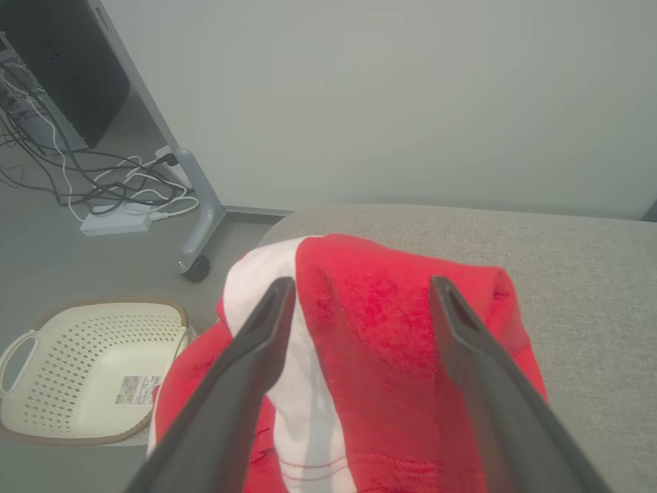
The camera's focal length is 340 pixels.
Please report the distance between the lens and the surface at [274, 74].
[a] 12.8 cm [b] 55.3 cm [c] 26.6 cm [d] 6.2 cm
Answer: [b]
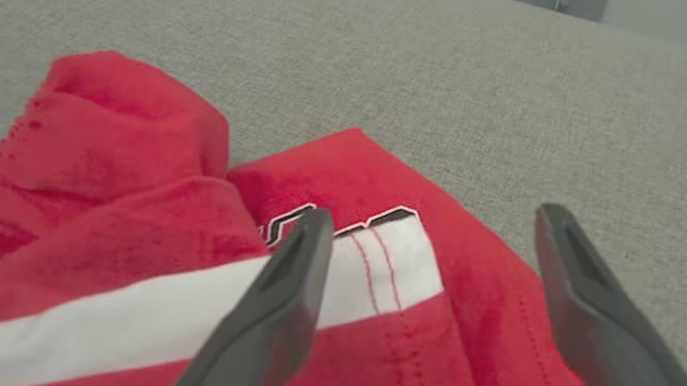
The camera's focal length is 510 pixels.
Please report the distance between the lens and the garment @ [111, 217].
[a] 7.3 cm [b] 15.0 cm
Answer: [b]
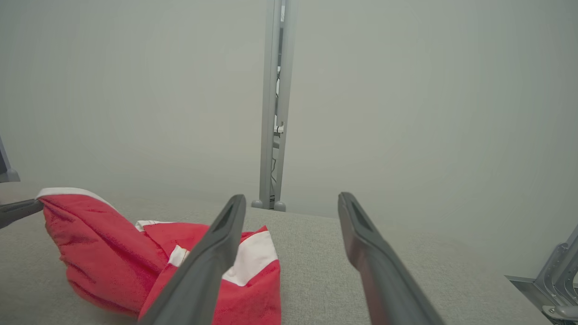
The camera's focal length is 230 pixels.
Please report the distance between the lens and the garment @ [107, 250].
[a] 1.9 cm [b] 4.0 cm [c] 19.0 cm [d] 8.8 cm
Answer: [c]
